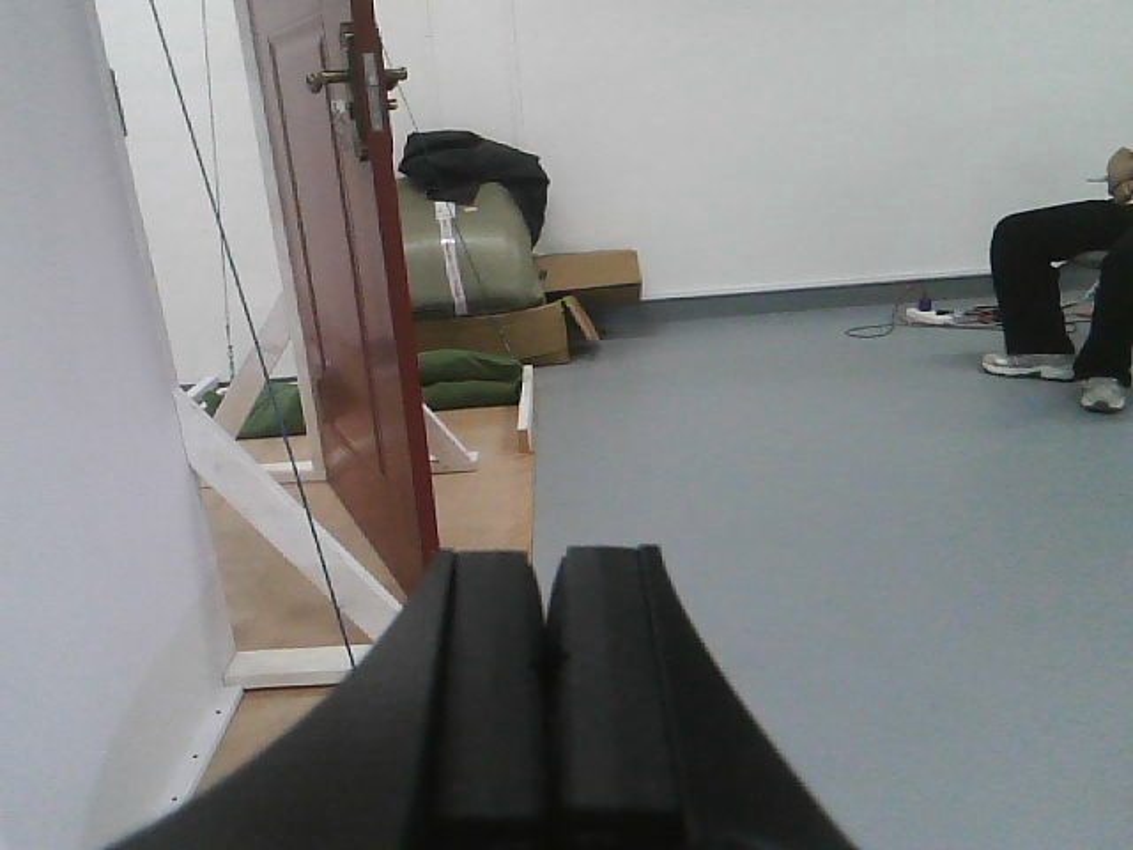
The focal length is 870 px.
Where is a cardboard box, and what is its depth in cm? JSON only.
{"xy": [604, 278], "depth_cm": 368.7}
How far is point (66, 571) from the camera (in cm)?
110.3
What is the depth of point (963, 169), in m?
3.809
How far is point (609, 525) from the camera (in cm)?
217.0
